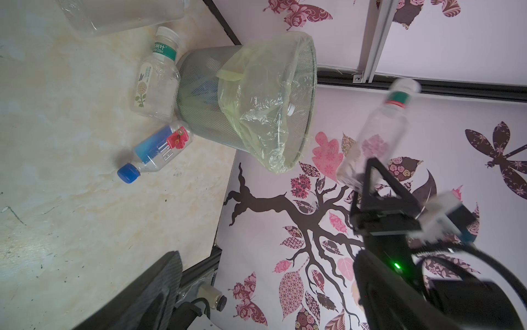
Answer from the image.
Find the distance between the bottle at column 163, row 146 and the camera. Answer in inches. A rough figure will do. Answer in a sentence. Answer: The bottle at column 163, row 146 lies at roughly 15 in from the camera.
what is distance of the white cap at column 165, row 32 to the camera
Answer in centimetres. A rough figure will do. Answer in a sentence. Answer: The range from the camera to the white cap at column 165, row 32 is 35 cm.
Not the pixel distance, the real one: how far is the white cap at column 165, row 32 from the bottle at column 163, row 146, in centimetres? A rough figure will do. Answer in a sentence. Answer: Measured in 3D, the distance from the white cap at column 165, row 32 to the bottle at column 163, row 146 is 20 cm.
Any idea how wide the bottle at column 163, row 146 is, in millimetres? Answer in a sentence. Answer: A gripper closing on the bottle at column 163, row 146 needs an opening of about 64 mm.
